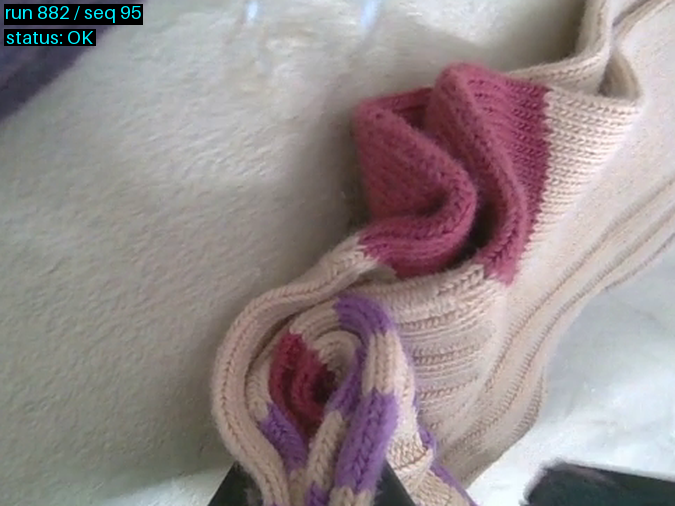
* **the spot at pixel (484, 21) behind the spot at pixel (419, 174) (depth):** 20 millimeters.
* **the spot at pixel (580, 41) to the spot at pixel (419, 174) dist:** 62 millimeters.
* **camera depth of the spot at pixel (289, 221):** 92 millimeters.
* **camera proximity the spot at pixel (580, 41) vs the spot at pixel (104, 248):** The spot at pixel (104, 248).
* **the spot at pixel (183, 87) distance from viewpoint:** 74 millimeters.
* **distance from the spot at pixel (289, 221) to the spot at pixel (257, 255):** 8 millimeters.
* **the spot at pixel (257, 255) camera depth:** 89 millimeters.
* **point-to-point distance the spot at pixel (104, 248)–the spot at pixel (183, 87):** 25 millimeters.
